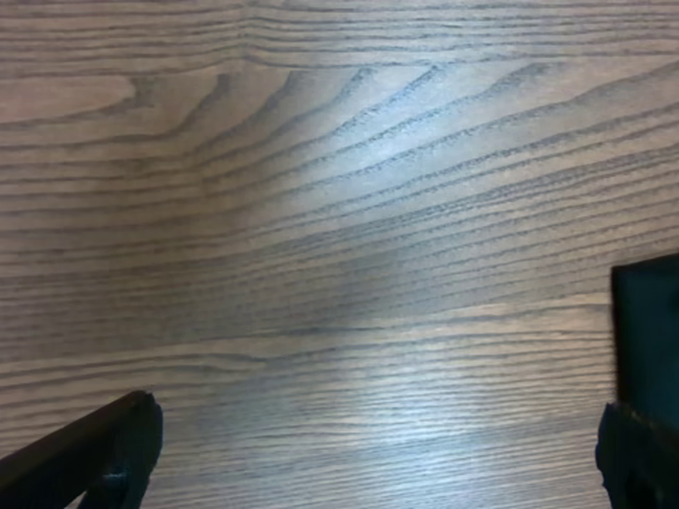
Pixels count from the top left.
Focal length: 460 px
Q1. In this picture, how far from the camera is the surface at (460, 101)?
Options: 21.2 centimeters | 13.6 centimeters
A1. 21.2 centimeters

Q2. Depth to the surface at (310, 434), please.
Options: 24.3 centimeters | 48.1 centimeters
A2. 24.3 centimeters

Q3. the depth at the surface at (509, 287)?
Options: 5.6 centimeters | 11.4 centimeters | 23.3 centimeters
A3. 23.3 centimeters

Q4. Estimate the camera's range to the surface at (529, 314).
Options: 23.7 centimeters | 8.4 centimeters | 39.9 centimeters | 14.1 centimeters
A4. 23.7 centimeters

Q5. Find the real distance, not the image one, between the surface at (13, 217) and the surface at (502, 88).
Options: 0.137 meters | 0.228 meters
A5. 0.228 meters

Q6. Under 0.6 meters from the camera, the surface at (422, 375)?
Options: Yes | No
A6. Yes

